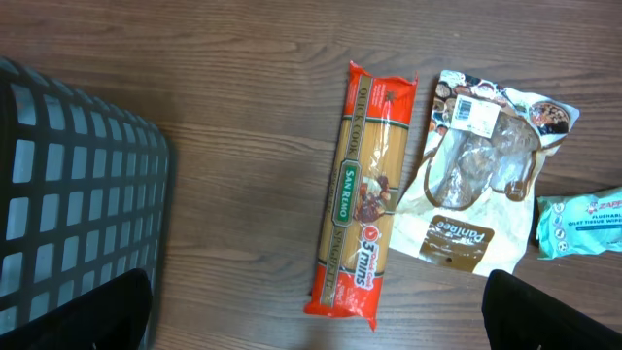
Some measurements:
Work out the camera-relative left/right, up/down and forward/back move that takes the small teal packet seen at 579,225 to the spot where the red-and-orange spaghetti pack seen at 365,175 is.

Left: 24 centimetres, up: 6 centimetres and forward: 1 centimetre

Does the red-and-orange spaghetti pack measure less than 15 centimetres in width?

Yes

